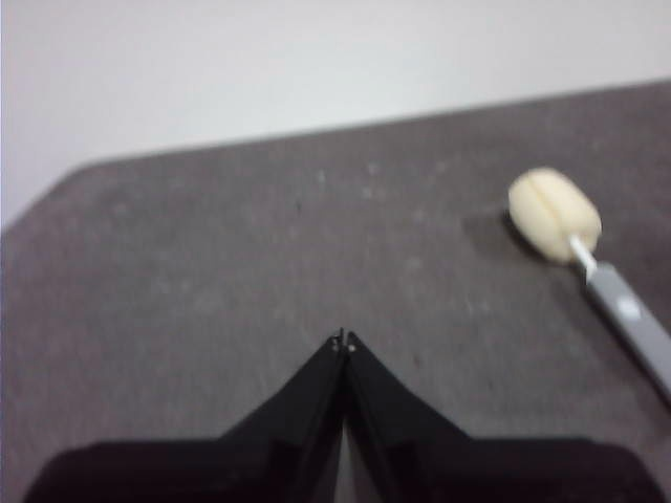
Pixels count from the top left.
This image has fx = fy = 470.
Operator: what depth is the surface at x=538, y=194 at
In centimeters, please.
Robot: 36.5 cm
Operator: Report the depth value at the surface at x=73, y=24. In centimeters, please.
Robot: 62.3 cm
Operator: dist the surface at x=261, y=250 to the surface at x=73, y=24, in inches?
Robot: 17.7 in
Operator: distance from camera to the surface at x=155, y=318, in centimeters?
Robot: 36.2 cm
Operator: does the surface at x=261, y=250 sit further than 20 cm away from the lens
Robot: yes
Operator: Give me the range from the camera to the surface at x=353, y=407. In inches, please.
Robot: 4.1 in
